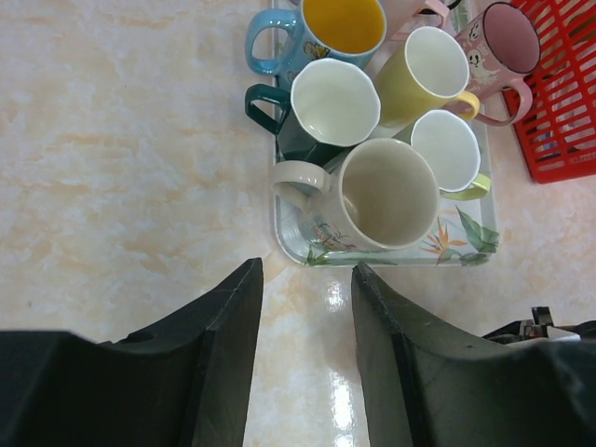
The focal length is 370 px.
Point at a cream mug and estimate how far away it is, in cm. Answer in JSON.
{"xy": [375, 200], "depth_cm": 37.5}
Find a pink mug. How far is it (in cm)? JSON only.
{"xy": [499, 42], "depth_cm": 39.1}
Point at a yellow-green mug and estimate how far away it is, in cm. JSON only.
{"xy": [425, 76], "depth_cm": 39.3}
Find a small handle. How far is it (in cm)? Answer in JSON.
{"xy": [282, 19], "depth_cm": 33.0}
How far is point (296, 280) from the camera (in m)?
0.402
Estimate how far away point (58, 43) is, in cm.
36.5
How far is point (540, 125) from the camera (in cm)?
50.2
